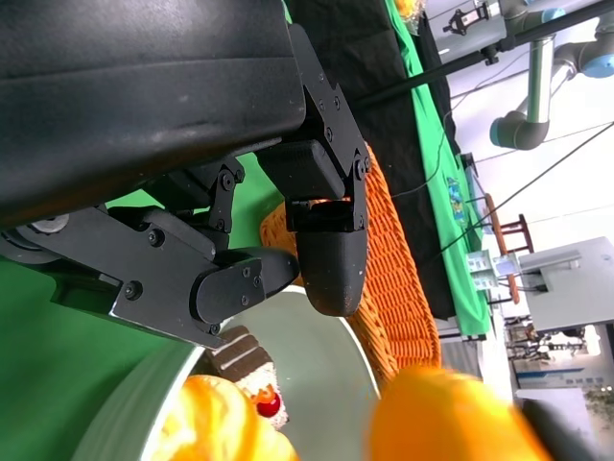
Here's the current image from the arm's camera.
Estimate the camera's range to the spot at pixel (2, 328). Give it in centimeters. 16.1 centimeters.
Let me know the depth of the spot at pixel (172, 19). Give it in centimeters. 6.8 centimeters.
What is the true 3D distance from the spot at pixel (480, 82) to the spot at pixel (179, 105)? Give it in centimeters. 219.8 centimeters.
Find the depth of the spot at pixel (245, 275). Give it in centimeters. 12.7 centimeters.
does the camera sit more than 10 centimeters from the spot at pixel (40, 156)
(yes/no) No.
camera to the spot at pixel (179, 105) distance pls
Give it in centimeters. 6.9 centimeters.
